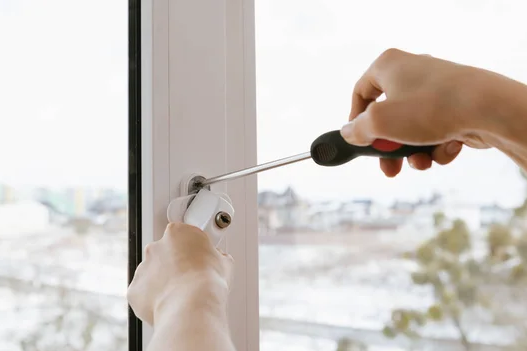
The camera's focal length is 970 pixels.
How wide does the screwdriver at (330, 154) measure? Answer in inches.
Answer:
Best guess: 1.0in.
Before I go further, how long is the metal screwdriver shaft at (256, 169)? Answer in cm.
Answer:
Estimated 9.6cm.
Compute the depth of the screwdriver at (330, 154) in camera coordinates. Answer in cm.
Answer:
The camera is 72.5cm from the screwdriver at (330, 154).
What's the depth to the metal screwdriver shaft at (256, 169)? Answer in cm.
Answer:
I'd say 79.8cm.
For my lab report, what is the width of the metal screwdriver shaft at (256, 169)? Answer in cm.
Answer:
Somewhere near 0.6cm.
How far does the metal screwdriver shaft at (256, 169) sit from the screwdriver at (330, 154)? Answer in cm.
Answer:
Just about 9.1cm.
